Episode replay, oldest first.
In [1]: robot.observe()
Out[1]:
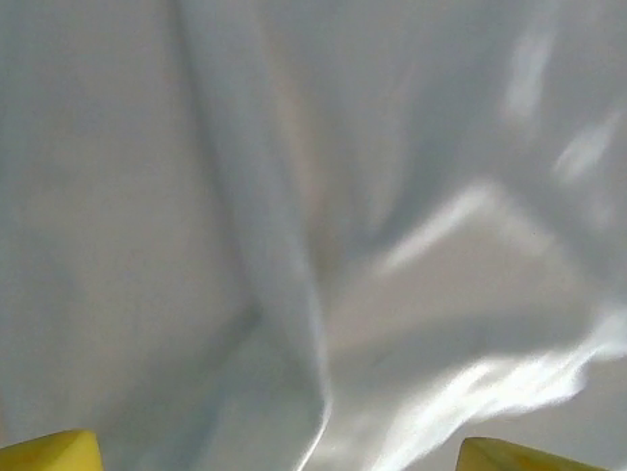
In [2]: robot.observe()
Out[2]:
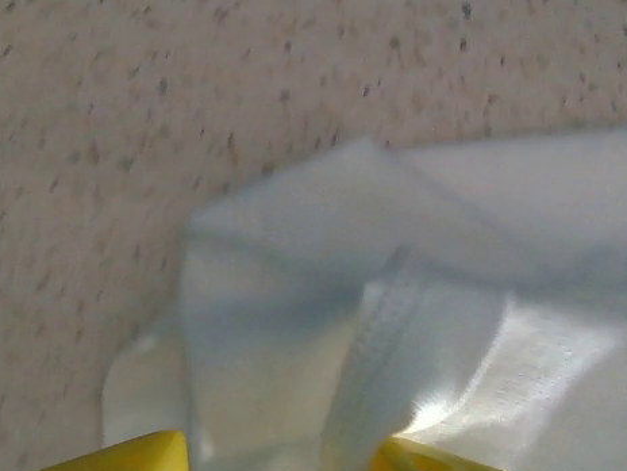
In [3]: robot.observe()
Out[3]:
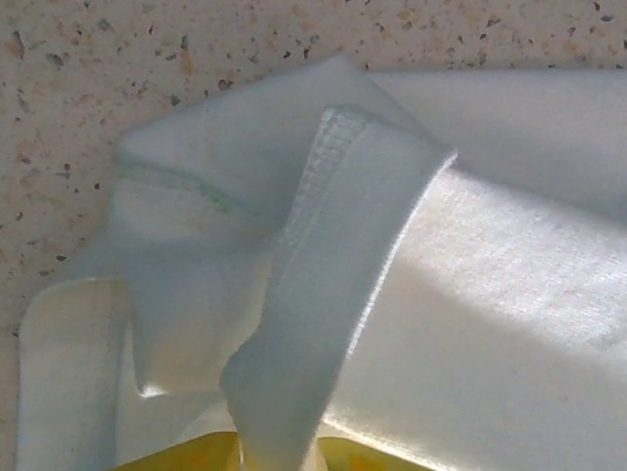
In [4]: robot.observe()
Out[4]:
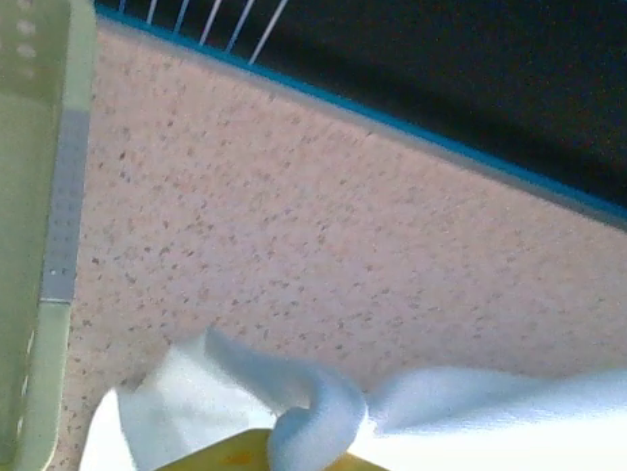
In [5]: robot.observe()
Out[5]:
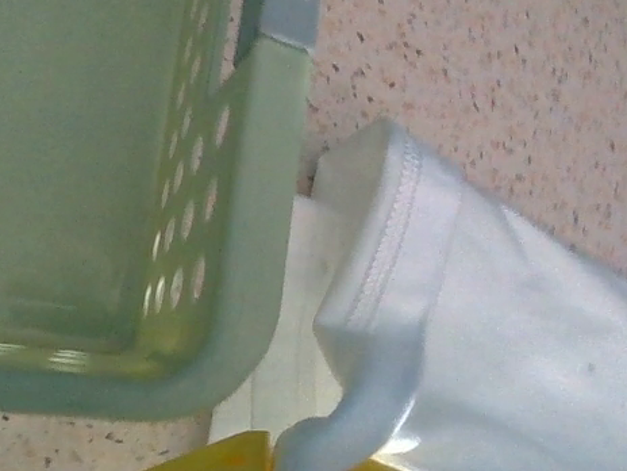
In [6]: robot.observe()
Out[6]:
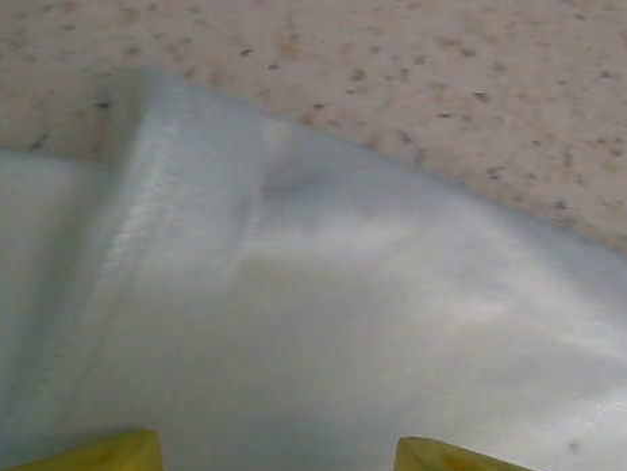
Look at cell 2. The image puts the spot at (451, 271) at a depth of 152 mm.
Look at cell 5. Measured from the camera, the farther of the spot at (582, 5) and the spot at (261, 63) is the spot at (582, 5).
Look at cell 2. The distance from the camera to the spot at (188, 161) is 153 mm.
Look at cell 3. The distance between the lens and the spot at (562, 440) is 142 mm.
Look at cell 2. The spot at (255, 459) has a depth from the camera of 130 mm.
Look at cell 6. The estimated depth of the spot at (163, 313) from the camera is 104 mm.
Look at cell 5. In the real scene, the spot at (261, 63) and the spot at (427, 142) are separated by 131 mm, point to point.
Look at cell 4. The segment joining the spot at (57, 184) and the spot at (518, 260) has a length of 338 mm.
